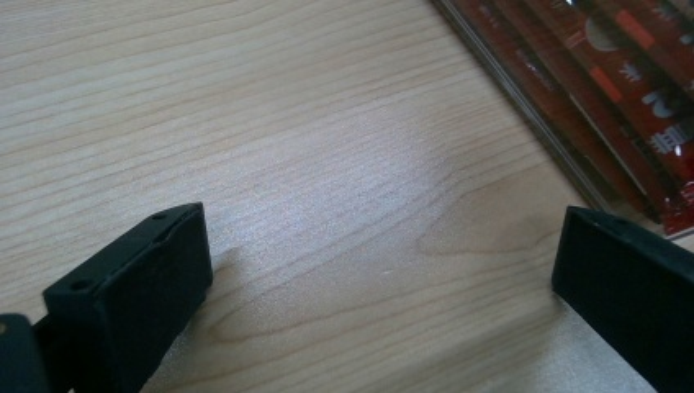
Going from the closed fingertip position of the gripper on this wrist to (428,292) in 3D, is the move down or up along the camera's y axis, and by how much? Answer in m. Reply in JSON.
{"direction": "down", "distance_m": 0.020}

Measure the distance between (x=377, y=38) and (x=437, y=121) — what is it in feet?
0.154

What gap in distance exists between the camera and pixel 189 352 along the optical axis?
0.090 meters

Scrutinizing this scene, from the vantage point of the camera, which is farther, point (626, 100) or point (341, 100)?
point (341, 100)

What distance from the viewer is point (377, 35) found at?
0.475 feet

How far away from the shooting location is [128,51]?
138 millimetres

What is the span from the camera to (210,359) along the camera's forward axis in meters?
0.089

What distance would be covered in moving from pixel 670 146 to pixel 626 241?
0.034m

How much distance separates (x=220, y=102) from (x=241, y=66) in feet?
0.062

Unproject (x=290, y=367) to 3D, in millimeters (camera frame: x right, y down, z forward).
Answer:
(-14, 43, 89)

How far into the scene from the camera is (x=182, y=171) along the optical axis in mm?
114

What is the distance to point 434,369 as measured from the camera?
8.9 cm

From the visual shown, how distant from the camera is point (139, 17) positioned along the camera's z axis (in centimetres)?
14.7

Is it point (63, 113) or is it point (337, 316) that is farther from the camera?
point (63, 113)

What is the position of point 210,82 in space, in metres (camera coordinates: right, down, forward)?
(-0.050, -0.042, 0.131)

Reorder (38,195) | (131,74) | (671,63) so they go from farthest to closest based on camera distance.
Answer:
(131,74) → (38,195) → (671,63)

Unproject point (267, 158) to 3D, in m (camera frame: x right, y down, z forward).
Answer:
(-0.026, -0.012, 0.117)

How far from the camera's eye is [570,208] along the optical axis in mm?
81

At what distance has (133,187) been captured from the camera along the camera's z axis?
0.364 ft

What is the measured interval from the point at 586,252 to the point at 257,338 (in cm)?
8.1

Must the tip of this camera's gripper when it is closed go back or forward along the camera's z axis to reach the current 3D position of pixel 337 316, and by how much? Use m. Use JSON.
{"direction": "back", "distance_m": 0.018}

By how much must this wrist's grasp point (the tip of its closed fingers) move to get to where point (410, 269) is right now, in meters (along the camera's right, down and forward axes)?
(0.008, 0.014, -0.012)

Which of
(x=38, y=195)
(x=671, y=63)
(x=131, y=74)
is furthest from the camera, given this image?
(x=131, y=74)

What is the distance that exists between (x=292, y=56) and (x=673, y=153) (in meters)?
0.121

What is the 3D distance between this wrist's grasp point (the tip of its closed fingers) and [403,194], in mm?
11

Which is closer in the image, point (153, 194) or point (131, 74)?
point (153, 194)
